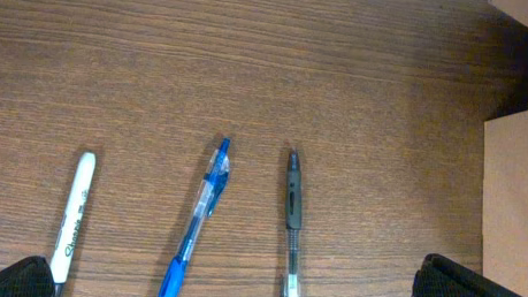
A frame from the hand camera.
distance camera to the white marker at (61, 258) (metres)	0.241
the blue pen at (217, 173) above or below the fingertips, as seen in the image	above
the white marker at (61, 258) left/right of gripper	left
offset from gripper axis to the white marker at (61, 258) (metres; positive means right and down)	-0.115, 0.100
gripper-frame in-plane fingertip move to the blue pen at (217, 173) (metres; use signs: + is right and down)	-0.015, 0.061
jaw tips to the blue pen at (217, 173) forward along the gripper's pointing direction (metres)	0.155
